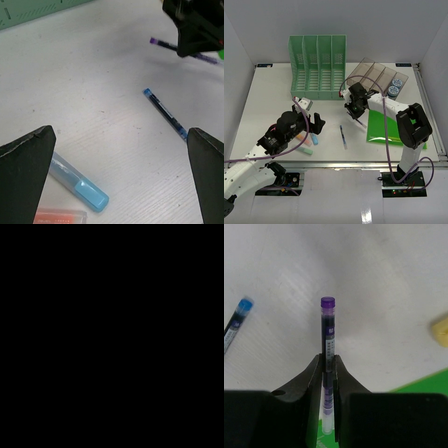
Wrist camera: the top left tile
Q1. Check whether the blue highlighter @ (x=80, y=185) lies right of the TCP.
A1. no

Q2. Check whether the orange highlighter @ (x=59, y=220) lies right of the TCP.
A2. no

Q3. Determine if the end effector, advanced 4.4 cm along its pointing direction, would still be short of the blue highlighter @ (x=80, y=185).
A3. no

